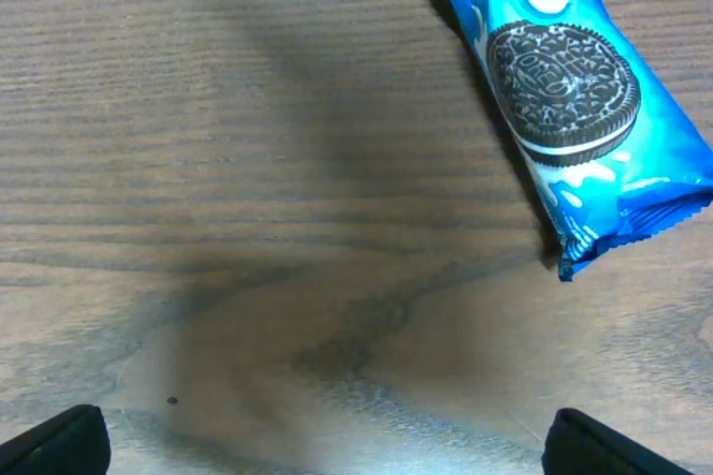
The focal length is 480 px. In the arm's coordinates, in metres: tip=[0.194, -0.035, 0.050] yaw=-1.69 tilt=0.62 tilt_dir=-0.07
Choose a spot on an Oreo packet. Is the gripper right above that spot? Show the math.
Oreo packet: pixel (630, 170)
Spot straight below the gripper: (326, 398)
Gap right in the picture: about 0.083 m
Gap up in the picture: about 0.064 m
Picture right, in the arm's axes = (cos(yaw), sin(yaw)) = (cos(-1.69), sin(-1.69)) = (-0.119, -0.993)
Picture up, in the arm's axes = (-sin(yaw), cos(yaw)) = (0.993, -0.119)
Move = gap right * picture right + gap up * picture up = 0.083 * (-0.119, -0.993) + 0.064 * (0.993, -0.119) = (0.054, -0.090) m
New position = tip + move = (0.194, -0.035) + (0.054, -0.090) = (0.248, -0.125) m
Distance to move = sqrt(0.054^2 + (-0.090)^2) = 0.105 m
Lined up (within 0.02 m)? 0.105 >= 0.02, so no
